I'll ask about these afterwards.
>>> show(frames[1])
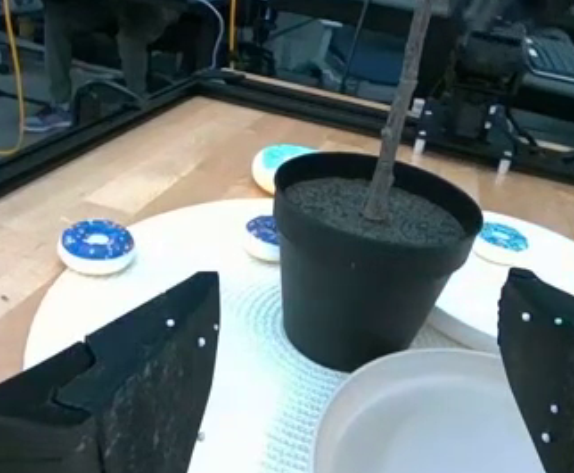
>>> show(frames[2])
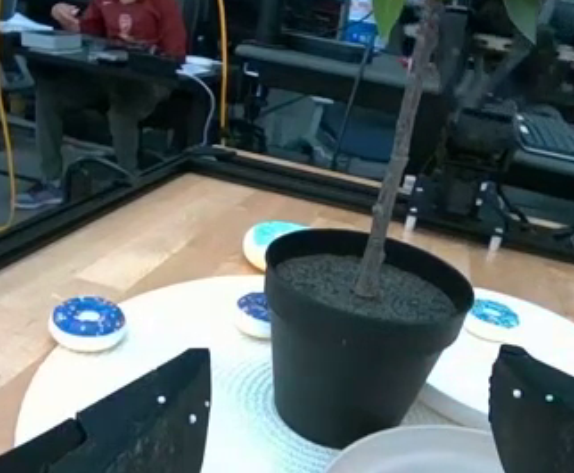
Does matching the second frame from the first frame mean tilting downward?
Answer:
no
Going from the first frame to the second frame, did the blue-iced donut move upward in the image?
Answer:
no
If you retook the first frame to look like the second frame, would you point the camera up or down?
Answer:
up
